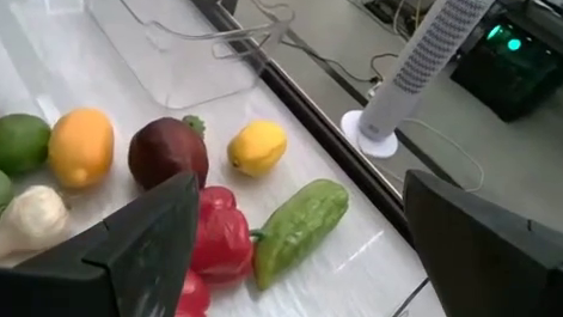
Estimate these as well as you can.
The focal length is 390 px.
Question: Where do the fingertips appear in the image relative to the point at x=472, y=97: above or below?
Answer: below

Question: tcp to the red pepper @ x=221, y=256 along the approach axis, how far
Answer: around 14 centimetres

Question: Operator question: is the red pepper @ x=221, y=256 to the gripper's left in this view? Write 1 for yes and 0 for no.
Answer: 1

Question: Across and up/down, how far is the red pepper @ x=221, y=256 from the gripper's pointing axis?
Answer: left by 4 centimetres / down by 14 centimetres

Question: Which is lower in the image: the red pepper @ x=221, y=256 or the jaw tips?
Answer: the red pepper @ x=221, y=256

